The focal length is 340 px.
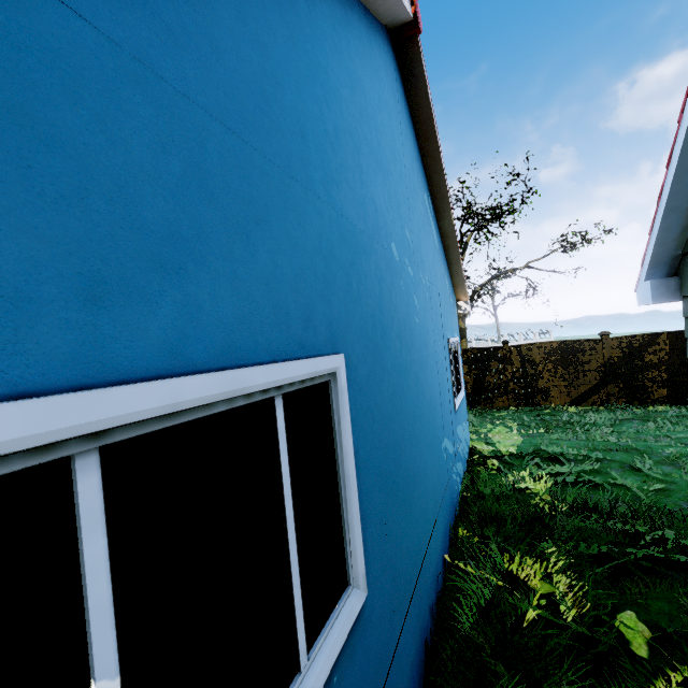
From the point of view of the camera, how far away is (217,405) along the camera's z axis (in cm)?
112

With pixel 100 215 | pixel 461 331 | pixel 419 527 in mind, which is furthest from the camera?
pixel 461 331

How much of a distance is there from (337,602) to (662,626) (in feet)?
12.1

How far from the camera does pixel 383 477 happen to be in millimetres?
2514

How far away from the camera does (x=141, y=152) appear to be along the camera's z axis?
948 mm

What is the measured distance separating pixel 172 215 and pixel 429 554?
154 inches

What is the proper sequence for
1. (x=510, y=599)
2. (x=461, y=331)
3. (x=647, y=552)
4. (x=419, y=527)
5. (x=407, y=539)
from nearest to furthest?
(x=407, y=539)
(x=419, y=527)
(x=510, y=599)
(x=647, y=552)
(x=461, y=331)

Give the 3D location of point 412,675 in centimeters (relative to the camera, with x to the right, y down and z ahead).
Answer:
(54, 261, 271)

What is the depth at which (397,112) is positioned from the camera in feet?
13.8

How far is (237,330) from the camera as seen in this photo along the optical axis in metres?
1.23

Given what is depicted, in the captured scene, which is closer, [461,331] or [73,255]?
[73,255]

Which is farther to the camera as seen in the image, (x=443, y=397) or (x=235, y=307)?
(x=443, y=397)

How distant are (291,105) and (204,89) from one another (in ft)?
2.27

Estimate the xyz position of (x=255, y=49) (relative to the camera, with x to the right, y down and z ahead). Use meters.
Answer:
(-0.39, -1.28, 1.50)

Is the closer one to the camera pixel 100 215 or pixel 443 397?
pixel 100 215

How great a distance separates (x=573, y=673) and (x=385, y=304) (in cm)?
358

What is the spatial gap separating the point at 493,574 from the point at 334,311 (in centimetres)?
414

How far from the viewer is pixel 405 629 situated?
2.67 meters

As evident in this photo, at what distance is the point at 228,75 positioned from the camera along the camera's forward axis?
132 cm

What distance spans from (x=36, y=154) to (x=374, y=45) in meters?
3.91

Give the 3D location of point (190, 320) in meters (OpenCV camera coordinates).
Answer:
(-0.47, -0.07, 1.05)

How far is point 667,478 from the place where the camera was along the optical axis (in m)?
6.29

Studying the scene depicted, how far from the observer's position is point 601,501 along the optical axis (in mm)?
5543
